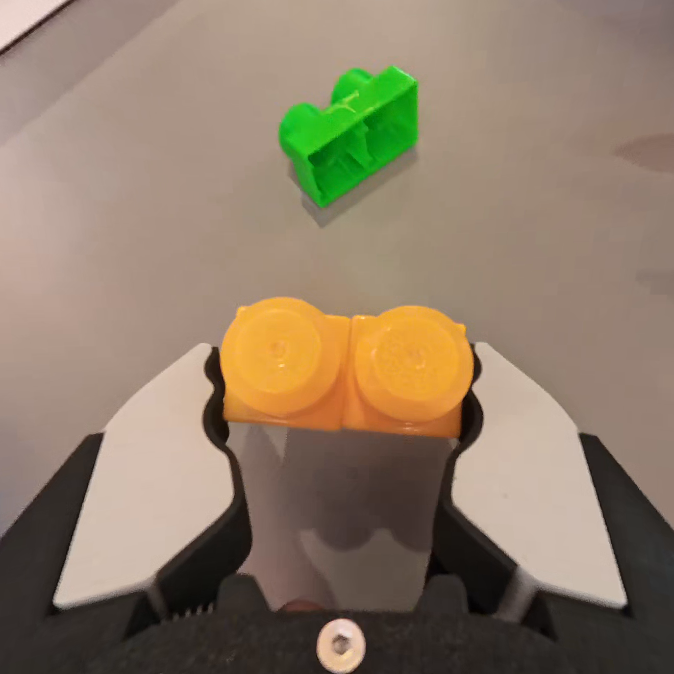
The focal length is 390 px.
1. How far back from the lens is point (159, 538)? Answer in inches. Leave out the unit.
2.5
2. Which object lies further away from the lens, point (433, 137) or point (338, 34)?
point (338, 34)
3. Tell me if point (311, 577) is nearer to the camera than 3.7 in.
No
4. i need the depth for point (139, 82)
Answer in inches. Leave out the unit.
10.2
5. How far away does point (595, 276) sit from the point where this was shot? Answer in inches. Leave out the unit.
7.1
